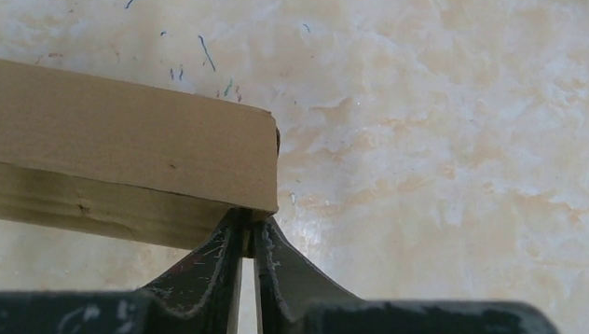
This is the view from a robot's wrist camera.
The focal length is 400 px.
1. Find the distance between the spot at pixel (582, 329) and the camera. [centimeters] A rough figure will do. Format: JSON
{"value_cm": 28}
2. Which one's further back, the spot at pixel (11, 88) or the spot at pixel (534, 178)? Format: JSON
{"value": "spot at pixel (534, 178)"}
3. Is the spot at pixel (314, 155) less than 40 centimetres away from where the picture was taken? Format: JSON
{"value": true}
